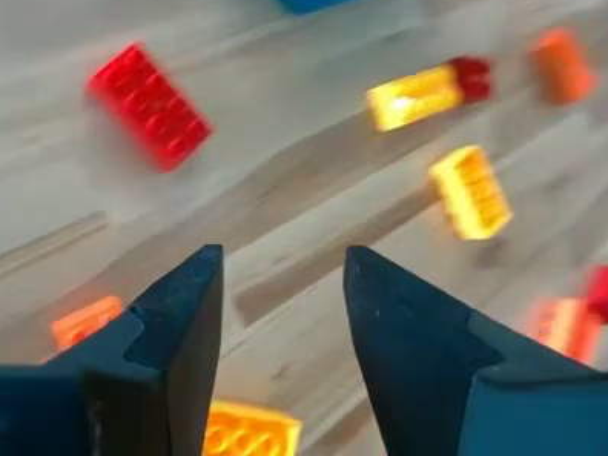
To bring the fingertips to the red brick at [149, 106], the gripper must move 62 millimetres left, 4 millimetres up and 164 millimetres forward.
